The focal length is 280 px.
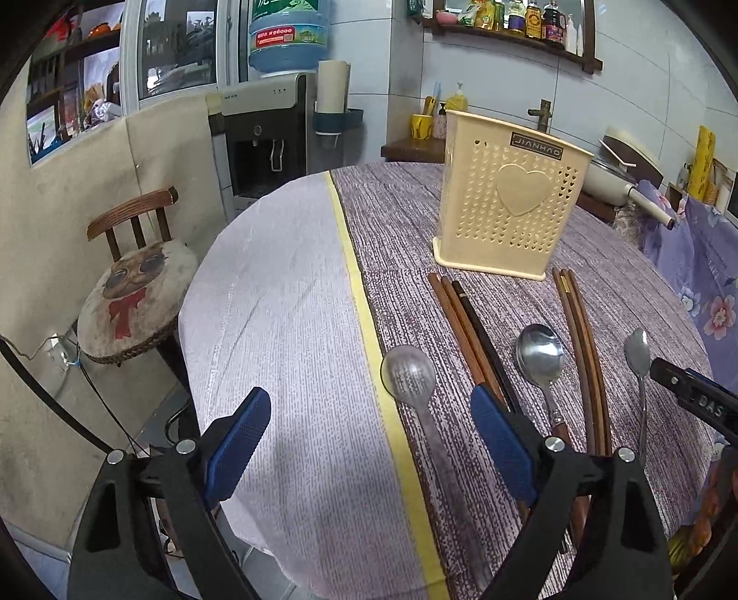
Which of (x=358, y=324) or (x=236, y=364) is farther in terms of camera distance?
(x=358, y=324)

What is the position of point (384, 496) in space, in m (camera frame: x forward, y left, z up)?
(0.124, -0.008, -0.096)

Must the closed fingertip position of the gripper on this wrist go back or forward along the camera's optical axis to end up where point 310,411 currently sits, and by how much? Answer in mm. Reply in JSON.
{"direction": "forward", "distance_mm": 30}

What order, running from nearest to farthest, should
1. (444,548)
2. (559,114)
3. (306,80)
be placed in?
(444,548), (306,80), (559,114)

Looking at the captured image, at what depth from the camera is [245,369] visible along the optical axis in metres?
0.180

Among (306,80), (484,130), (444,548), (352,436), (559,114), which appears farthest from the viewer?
(559,114)

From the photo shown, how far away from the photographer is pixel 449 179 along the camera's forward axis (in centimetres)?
22.9

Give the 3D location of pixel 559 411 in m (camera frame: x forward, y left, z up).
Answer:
(0.158, -0.134, -0.071)

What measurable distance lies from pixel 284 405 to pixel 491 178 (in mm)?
237

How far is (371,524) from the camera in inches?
4.40

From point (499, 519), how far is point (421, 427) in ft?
0.246

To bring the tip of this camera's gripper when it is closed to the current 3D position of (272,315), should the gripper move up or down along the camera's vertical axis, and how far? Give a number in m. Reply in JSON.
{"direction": "up", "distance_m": 0.030}

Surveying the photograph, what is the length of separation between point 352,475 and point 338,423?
33mm

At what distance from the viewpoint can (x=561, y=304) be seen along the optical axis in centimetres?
24.5

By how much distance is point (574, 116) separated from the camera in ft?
2.394

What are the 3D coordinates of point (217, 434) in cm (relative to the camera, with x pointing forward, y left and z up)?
(7.6, 5.0, -4.0)

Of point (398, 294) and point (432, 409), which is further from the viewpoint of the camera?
point (398, 294)

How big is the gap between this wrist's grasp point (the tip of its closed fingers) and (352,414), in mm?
41

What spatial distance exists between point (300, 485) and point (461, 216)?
24.5 centimetres

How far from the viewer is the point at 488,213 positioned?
0.235 m

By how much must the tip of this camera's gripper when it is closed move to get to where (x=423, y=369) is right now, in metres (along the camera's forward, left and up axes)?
(0.046, -0.034, -0.003)

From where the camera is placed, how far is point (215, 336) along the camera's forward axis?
200 mm

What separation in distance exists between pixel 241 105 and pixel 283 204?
57.3 cm

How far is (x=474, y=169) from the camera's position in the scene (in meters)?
0.205

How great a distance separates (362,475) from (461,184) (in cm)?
23.0

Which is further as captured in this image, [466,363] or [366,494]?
[466,363]

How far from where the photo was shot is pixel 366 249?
29.5 centimetres
